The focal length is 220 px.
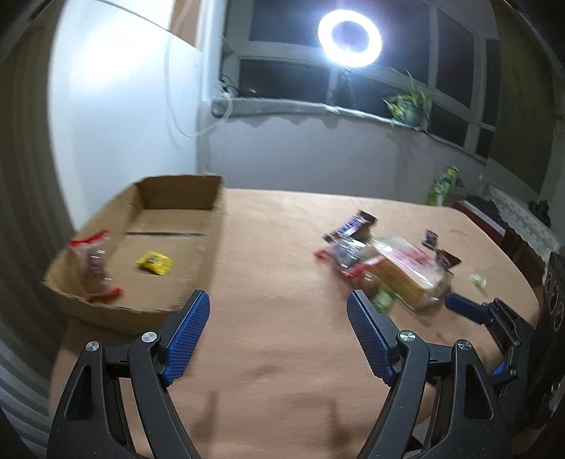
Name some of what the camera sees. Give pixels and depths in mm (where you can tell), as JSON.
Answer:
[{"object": "potted plant", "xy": [410, 104], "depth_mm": 672}, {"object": "dark chocolate bar", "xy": [351, 226], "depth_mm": 308}, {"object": "lit ring lamp", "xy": [350, 37]}, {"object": "red-edged clear packet", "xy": [348, 256]}, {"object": "yellow packet", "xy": [155, 263], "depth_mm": 226}, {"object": "snacks", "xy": [385, 261], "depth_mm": 237}]

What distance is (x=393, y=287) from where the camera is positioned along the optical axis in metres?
0.234

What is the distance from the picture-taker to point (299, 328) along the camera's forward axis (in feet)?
0.627

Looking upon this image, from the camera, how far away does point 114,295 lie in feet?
0.607

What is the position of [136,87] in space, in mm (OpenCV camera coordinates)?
(-262, -272, 265)

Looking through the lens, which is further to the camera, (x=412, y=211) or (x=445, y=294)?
(x=412, y=211)

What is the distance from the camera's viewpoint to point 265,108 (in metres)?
0.695

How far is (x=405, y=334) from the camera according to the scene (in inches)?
2.76

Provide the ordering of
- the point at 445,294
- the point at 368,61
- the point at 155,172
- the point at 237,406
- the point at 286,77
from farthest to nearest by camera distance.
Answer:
the point at 286,77 → the point at 368,61 → the point at 155,172 → the point at 445,294 → the point at 237,406

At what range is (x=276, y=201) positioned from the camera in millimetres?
407

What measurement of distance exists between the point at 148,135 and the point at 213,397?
18.33 inches

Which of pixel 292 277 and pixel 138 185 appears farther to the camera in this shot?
pixel 138 185

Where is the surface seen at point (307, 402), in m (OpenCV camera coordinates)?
(0.023, 0.130, 0.131)

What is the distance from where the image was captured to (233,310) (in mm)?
202

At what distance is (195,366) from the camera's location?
147 millimetres

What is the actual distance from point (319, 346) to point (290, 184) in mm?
751

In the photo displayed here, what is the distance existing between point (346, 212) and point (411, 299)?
220mm

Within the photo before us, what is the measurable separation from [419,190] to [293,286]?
1.027 metres
